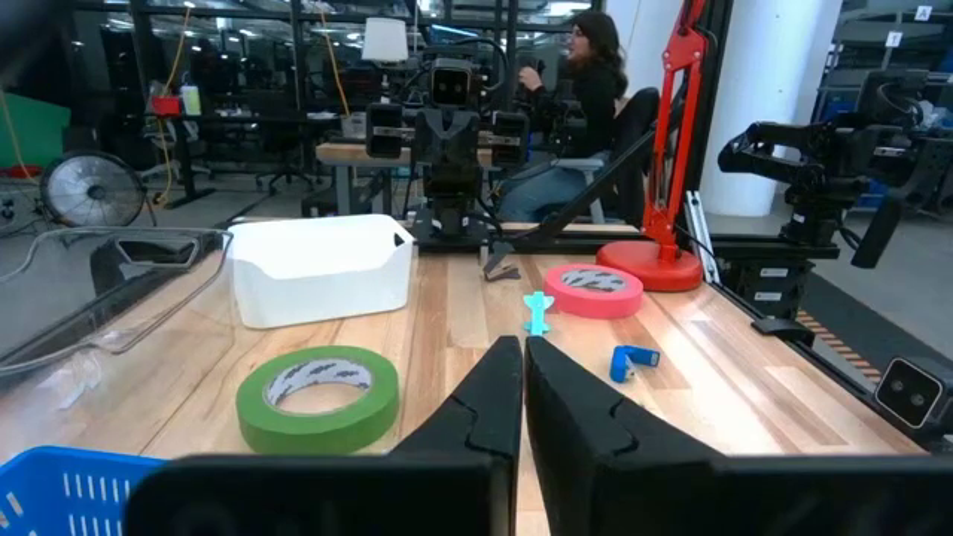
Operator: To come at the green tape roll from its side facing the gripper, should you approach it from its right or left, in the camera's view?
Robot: right
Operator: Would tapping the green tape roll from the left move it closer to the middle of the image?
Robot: yes
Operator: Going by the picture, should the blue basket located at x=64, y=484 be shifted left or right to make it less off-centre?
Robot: right
